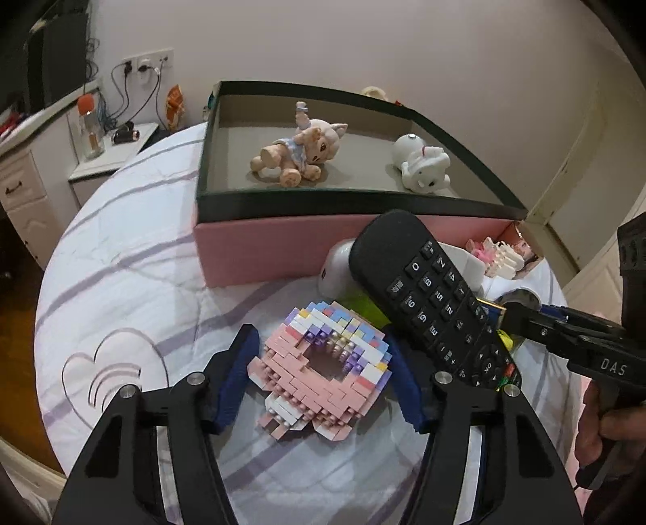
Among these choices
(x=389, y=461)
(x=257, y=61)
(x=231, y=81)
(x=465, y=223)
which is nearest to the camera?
(x=389, y=461)

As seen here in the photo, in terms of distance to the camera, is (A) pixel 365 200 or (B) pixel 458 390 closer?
(B) pixel 458 390

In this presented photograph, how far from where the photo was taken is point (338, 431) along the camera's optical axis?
0.082m

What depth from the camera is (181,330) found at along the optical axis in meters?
0.106

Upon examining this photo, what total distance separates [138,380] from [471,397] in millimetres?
136

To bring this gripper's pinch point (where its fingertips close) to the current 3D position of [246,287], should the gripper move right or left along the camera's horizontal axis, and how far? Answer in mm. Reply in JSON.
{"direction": "left", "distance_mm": 38}

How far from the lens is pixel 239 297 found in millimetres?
126

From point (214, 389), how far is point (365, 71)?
4.121 feet

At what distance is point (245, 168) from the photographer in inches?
7.73

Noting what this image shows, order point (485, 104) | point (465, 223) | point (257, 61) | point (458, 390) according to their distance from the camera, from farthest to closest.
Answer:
point (485, 104) > point (257, 61) > point (465, 223) > point (458, 390)

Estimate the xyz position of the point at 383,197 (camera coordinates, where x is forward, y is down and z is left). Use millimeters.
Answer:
(117, -34, -33)

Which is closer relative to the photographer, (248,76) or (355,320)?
(355,320)

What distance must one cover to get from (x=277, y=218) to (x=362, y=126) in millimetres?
276

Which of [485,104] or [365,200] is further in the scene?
[485,104]

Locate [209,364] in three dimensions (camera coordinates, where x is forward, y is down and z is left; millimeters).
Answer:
(82, 37, 40)

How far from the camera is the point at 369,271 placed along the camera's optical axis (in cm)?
9.8

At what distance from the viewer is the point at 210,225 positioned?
9.7 centimetres

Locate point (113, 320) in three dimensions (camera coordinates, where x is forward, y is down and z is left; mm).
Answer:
(95, 28, 106)

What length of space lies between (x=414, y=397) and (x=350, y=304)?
5.9 cm

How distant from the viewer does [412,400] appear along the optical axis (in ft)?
0.233

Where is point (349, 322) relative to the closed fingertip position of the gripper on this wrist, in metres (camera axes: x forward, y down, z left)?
(-0.027, -0.011, -0.014)

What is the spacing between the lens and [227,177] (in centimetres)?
18.3

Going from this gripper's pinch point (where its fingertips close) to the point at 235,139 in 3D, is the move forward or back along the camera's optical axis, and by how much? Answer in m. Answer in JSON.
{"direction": "forward", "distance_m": 0.098}

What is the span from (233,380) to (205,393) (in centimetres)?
1.2

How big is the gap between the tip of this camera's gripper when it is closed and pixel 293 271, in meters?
0.035

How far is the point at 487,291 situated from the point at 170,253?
202mm

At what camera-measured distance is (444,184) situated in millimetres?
227
